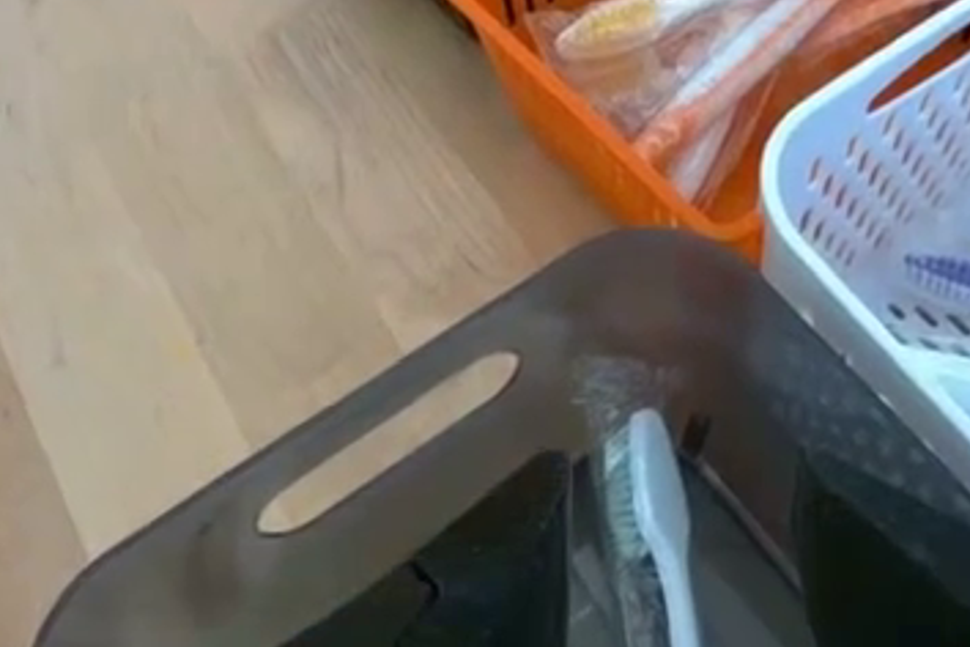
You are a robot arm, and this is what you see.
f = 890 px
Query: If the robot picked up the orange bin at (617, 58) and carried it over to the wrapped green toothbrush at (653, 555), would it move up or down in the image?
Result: down
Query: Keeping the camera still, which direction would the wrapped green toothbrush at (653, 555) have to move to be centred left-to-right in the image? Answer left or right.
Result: left
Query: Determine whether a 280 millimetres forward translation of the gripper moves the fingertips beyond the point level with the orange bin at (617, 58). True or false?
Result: true
